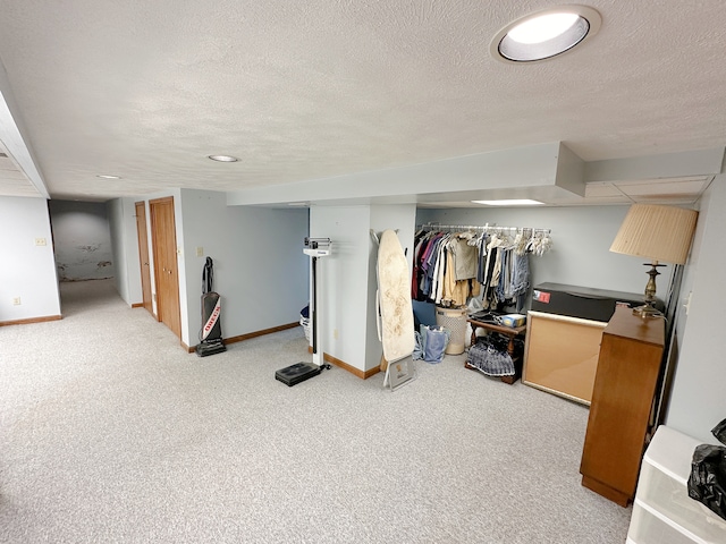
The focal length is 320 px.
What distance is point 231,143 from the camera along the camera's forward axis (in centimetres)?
158

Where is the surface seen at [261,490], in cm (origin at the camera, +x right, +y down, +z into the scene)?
(-62, 134, 196)

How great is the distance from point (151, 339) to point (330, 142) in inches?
166

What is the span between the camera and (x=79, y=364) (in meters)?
3.53

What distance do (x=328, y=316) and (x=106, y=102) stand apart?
9.65 feet

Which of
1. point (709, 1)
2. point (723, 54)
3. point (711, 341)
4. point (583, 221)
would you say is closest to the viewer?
point (709, 1)

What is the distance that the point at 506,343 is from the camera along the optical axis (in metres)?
3.56

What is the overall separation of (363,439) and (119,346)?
3523 mm

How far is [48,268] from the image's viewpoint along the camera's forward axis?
16.2ft

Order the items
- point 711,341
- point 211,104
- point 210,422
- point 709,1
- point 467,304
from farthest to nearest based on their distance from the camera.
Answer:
point 467,304, point 210,422, point 711,341, point 211,104, point 709,1

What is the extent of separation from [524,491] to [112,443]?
112 inches

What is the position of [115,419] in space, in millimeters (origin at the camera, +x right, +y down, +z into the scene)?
(-2006, 1198, 2580)

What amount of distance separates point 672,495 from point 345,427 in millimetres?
1923

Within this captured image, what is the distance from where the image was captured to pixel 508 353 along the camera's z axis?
342 centimetres

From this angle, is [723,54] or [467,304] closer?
[723,54]

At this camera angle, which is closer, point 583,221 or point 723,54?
point 723,54

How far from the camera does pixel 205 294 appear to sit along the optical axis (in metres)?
3.93

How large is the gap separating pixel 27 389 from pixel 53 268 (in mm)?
2868

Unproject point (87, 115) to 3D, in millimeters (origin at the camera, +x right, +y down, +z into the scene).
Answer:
(-1058, -604, 1227)

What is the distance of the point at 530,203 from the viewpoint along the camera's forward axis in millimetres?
3176

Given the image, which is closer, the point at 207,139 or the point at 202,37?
the point at 202,37

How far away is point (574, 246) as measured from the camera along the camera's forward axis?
3455 millimetres

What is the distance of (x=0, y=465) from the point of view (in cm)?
209
